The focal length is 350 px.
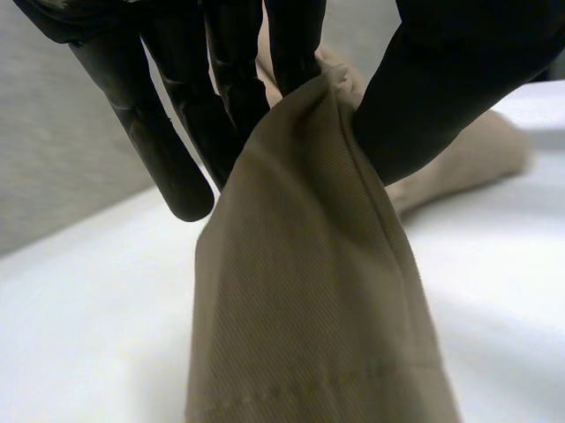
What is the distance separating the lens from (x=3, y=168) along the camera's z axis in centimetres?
61.6

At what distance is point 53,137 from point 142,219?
0.252 m

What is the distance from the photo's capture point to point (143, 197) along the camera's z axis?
0.725m

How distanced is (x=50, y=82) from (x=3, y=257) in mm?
334

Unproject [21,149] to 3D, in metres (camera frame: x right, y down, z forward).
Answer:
(-0.477, -0.119, 0.626)

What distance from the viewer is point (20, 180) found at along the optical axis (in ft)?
2.079

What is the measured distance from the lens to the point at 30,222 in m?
0.653

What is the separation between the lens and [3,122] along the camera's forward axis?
0.604m

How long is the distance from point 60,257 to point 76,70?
0.361m

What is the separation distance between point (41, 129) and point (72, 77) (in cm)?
11.4

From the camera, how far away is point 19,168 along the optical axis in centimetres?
63.0

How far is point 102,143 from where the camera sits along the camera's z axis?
2.307ft

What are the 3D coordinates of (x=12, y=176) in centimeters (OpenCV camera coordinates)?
(-49.3, -6.9, 62.6)

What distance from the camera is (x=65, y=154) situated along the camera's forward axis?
66.8 centimetres

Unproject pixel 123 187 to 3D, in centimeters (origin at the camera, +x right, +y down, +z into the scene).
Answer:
(-34.4, -5.9, 74.2)

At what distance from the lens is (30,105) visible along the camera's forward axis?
2.043 ft
